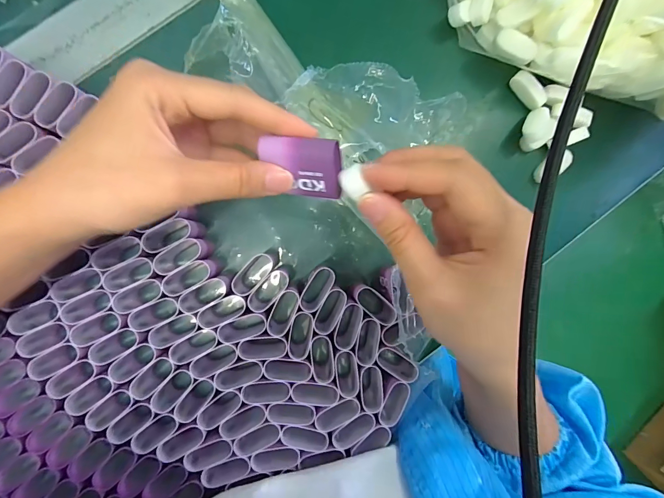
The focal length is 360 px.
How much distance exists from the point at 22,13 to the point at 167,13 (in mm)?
109

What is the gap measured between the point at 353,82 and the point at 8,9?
26.8 cm

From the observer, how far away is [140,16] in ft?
0.93

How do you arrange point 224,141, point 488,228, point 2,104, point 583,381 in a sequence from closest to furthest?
point 488,228 → point 224,141 → point 2,104 → point 583,381

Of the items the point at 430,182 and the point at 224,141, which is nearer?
the point at 430,182

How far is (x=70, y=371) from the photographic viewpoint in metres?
0.27

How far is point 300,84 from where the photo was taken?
238mm

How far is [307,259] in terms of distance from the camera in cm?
29.9

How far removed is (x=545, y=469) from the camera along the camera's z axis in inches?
9.90

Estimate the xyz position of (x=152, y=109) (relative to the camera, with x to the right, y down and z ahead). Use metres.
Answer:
(-0.081, -0.063, 0.159)

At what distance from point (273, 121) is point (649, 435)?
1398 mm

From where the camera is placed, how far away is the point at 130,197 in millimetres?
157

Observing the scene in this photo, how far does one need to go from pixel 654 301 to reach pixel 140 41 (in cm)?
143.6

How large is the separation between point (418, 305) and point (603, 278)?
133.1 centimetres

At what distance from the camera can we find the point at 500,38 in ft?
0.91

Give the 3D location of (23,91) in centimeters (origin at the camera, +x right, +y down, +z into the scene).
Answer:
(-20.5, -10.4, 23.6)

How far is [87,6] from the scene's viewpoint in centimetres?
27.3

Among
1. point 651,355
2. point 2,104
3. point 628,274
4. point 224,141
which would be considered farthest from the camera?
point 628,274

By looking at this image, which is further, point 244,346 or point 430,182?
point 244,346

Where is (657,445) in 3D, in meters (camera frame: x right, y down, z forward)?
(0.905, 0.546, 0.990)

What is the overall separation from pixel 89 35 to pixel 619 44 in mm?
406

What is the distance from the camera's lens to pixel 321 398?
0.877ft

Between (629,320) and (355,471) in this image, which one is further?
(629,320)
